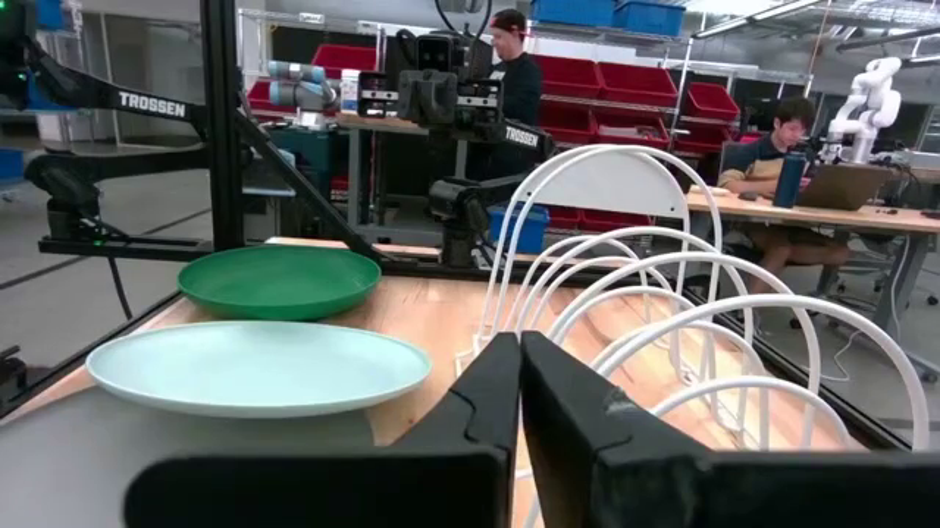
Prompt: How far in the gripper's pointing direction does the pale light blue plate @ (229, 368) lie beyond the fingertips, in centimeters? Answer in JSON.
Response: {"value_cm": 28.4}

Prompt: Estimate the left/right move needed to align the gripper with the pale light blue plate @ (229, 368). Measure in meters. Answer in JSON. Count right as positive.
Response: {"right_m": -0.238}

